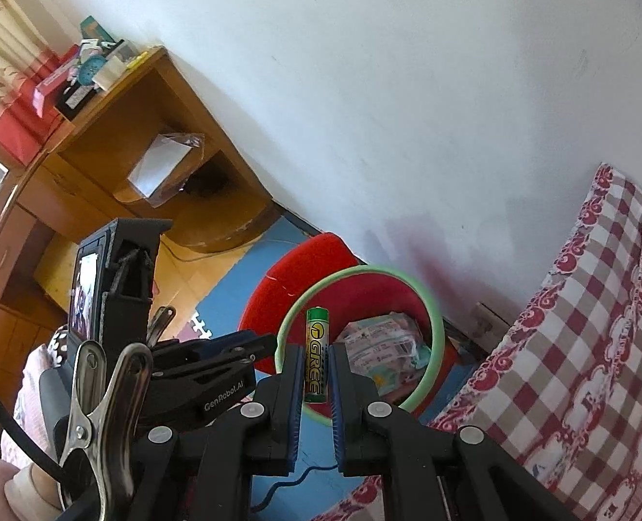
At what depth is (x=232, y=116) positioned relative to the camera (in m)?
0.637

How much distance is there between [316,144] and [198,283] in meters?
0.927

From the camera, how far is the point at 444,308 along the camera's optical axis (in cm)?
66.0

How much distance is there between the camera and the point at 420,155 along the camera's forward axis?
31.5 cm

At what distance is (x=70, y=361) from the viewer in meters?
0.109

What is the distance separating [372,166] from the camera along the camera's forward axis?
1.360 feet

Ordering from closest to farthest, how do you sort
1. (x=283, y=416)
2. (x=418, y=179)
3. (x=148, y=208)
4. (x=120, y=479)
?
1. (x=120, y=479)
2. (x=283, y=416)
3. (x=418, y=179)
4. (x=148, y=208)

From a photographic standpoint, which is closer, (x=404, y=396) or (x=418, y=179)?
(x=418, y=179)

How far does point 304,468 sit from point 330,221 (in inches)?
29.35

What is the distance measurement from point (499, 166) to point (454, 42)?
122mm

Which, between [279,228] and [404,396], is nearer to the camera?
[404,396]

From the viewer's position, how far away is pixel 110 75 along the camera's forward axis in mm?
525

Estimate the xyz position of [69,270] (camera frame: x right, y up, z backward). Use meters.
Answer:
(-1.602, -0.036, -1.414)

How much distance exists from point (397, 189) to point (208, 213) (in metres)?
0.981

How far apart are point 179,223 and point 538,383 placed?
54.13 inches

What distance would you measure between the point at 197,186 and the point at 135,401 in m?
1.322

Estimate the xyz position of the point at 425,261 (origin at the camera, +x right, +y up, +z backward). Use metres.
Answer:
(0.197, -0.001, -0.542)

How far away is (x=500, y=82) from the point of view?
6.39 inches

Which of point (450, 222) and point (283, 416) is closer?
point (283, 416)

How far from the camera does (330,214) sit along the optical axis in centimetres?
74.3

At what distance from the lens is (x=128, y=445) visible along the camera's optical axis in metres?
0.055

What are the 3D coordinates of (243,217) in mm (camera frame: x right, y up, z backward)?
(-298, 166, -1117)

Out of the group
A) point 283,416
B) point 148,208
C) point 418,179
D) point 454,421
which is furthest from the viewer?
point 148,208
